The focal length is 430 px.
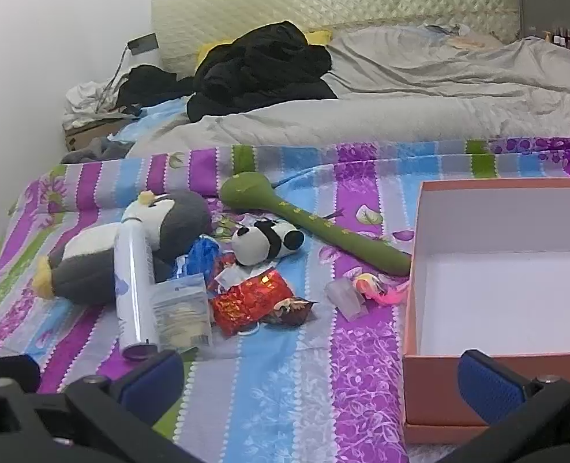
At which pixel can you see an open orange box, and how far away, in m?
[551,298], 0.449 m

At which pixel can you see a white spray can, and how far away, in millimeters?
[132, 292], 551 millimeters

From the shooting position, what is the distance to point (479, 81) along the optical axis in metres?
0.991

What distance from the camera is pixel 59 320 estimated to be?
25.30 inches

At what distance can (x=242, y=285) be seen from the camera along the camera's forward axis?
0.563 metres

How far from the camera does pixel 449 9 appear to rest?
1728 millimetres

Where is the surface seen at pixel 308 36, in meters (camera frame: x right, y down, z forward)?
(0.094, -0.898, 1.829)

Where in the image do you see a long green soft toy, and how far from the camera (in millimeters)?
[314,229], 676 millimeters

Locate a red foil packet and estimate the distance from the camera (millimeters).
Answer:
[251,301], 547 millimeters

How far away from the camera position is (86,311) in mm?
650

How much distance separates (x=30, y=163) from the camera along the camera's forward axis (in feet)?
5.375

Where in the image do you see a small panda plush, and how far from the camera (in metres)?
[266, 240], 0.641 metres

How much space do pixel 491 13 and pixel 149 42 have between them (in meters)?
1.745

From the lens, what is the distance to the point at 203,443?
40.0cm

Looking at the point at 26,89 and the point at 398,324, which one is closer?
the point at 398,324

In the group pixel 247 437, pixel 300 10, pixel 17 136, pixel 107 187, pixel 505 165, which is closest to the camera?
pixel 247 437

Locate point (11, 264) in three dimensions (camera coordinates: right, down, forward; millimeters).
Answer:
(-655, 70, 870)

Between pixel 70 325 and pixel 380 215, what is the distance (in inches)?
21.30

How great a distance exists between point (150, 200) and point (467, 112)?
0.635m

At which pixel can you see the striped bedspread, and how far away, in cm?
(280, 386), 45.0 cm

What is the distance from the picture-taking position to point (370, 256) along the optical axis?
591mm

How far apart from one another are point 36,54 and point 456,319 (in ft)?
6.731

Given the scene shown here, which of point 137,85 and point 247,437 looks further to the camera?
point 137,85
